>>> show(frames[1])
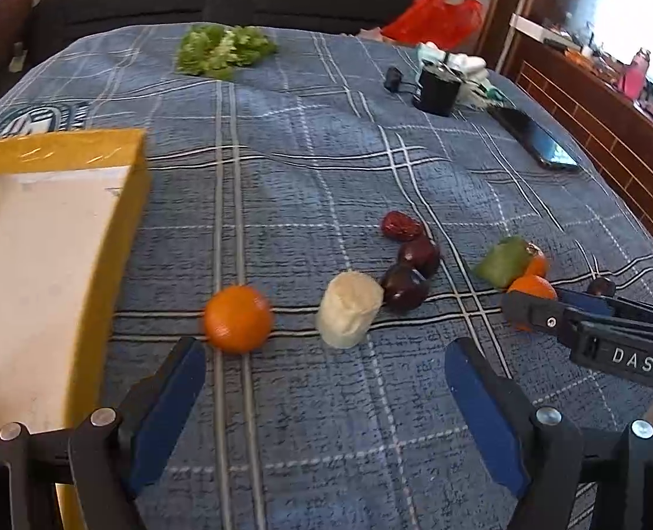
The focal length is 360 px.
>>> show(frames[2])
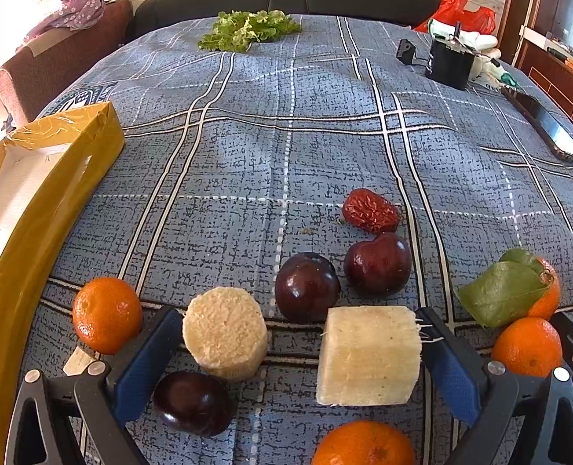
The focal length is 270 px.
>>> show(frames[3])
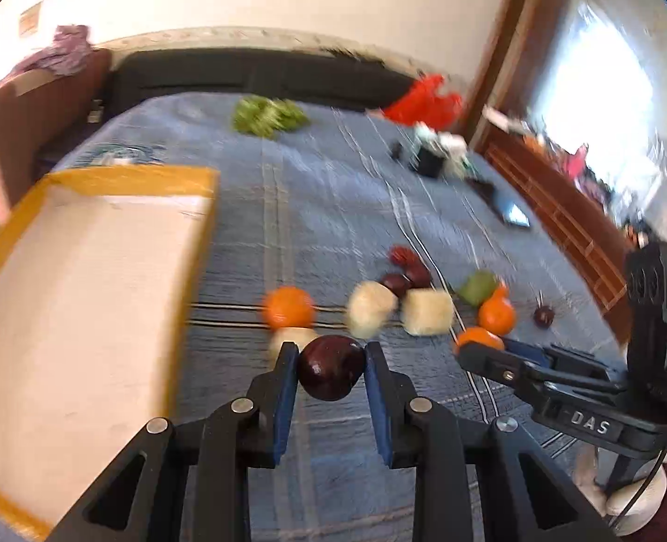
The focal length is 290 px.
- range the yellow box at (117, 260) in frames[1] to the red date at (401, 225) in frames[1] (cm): 18
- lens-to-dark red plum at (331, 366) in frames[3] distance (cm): 11
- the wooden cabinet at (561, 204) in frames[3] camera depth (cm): 79
